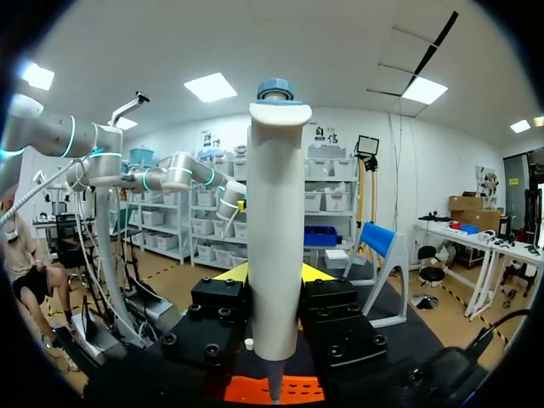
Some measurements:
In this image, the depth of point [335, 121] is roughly 2.61 meters.
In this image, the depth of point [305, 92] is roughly 2.25 meters.
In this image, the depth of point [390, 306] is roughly 0.42 meters.
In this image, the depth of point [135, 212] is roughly 2.90 meters.
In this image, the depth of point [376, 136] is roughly 2.48 meters.
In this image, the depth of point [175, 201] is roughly 2.55 meters.
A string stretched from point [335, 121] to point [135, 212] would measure 4.19 meters.
